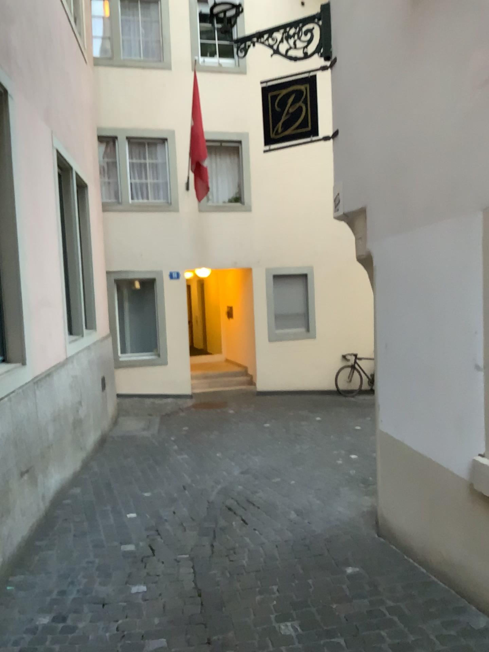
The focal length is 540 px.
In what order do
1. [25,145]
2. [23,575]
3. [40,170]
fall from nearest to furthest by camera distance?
[23,575] → [25,145] → [40,170]

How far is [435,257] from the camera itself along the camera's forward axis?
2.89 meters

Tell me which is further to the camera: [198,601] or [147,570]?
[147,570]

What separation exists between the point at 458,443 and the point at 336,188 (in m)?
2.29

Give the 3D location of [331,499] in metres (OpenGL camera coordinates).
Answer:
(0.73, -1.50, -4.54)

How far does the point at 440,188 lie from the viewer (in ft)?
9.25

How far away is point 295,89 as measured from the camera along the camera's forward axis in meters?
4.49

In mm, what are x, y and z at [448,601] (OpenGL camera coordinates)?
(1031, -1420, -2740)

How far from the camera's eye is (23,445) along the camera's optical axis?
3842 mm

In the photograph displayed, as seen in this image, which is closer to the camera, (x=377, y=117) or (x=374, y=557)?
(x=374, y=557)

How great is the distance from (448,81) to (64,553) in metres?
3.63

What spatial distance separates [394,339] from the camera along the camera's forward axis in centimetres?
341

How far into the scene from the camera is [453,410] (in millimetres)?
2789

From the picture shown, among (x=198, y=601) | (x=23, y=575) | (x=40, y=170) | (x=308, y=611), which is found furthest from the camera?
(x=40, y=170)

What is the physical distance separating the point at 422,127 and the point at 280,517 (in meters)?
2.91

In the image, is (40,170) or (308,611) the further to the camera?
(40,170)

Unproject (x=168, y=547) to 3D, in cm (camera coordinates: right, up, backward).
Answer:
(-51, -155, -368)

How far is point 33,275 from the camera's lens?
440cm

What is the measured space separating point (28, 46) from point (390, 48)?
2936 millimetres

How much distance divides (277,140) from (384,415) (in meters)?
2.49

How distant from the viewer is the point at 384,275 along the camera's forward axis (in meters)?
3.55

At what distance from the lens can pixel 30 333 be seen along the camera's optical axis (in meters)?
4.23

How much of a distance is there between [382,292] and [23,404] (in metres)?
2.67
